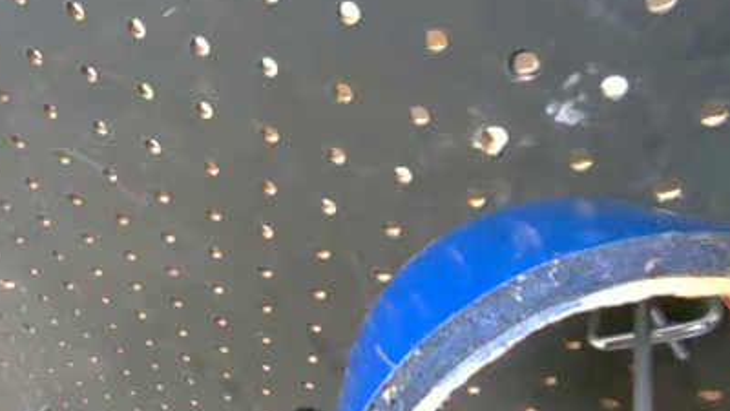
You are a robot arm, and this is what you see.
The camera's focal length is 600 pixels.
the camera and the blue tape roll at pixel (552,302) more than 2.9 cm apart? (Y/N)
Y

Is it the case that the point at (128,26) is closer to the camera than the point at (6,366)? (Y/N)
Y

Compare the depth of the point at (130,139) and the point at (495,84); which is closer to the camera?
The point at (495,84)

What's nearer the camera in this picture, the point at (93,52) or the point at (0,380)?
The point at (93,52)

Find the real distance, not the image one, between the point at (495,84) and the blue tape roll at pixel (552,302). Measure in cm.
8.2 cm

